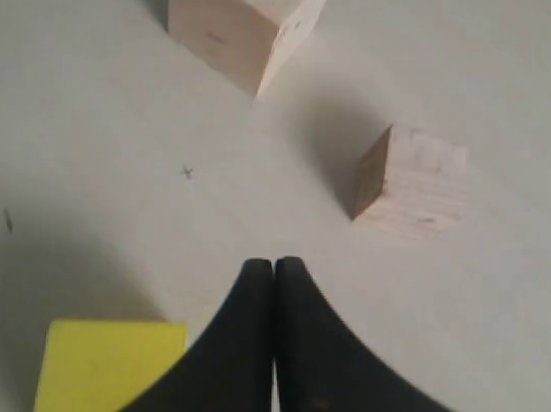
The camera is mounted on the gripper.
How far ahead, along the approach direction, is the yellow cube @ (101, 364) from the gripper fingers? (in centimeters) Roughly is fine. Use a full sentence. Along where the gripper points, the separation between its tips and the yellow cube @ (101, 364) is 8 cm.
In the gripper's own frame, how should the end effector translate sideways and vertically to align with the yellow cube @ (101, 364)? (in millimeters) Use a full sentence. The alignment correction needed for the yellow cube @ (101, 364) in the tool frame is 72 mm to the left and 88 mm down.
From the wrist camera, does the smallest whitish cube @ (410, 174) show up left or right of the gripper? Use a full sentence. Relative to my fingers, the smallest whitish cube @ (410, 174) is on my right.
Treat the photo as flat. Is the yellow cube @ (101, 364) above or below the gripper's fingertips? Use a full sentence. The yellow cube @ (101, 364) appears below the gripper's fingertips in the photo.
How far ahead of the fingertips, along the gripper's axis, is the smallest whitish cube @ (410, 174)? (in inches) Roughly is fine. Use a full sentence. In the pointing direction, the distance still to close between the jaws and the smallest whitish cube @ (410, 174) is 7 in.
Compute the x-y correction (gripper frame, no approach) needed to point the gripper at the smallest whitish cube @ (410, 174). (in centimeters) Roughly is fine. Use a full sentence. The in-plane displacement from the gripper axis to the smallest whitish cube @ (410, 174) amounts to 9 cm to the right and 4 cm down.
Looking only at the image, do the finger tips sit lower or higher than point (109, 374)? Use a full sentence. In the image, the finger tips appear higher than point (109, 374).
